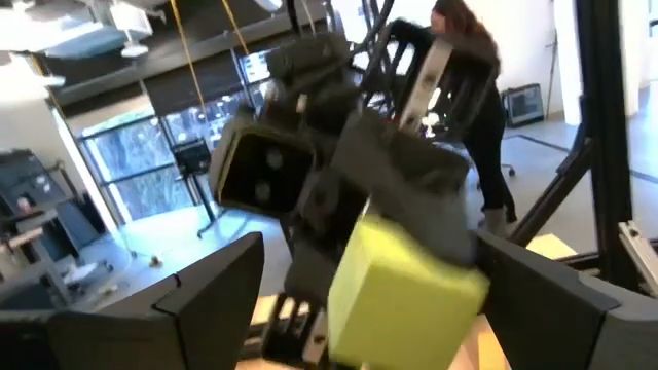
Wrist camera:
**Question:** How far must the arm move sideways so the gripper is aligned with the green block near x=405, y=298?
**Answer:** right: 0.8 cm

